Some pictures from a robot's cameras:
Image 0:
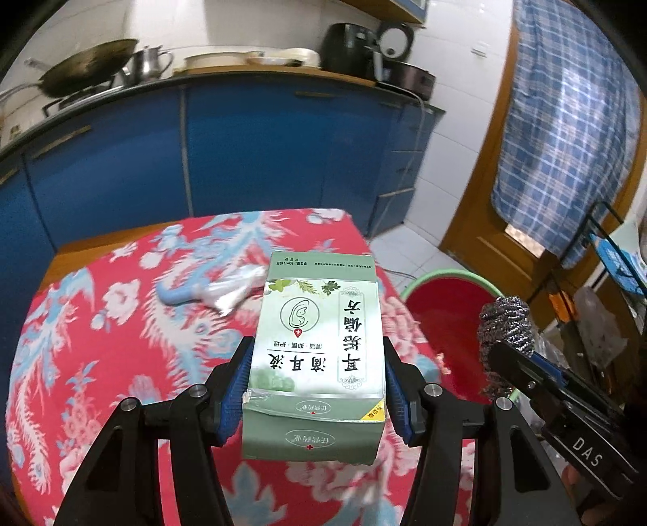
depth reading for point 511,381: 10.5cm
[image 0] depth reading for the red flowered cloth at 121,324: 21.8cm
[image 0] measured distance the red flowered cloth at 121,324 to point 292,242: 25.5cm
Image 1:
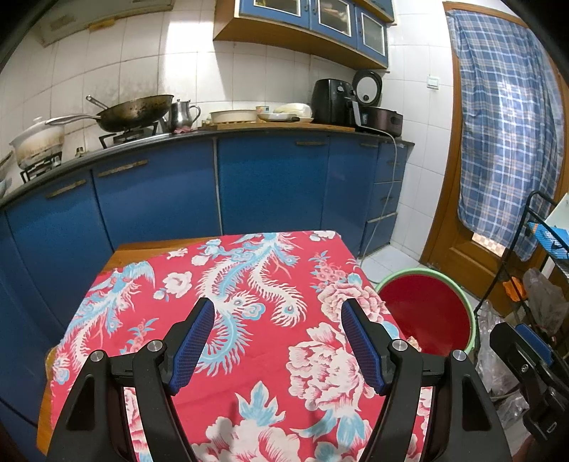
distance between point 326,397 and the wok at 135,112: 85.0cm
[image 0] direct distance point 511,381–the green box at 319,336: 12.0cm
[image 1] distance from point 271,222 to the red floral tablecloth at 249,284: 49.1cm
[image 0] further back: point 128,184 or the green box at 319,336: point 128,184
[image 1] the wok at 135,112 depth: 50.2cm
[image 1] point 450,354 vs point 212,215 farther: point 212,215
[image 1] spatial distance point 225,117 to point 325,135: 40.3cm
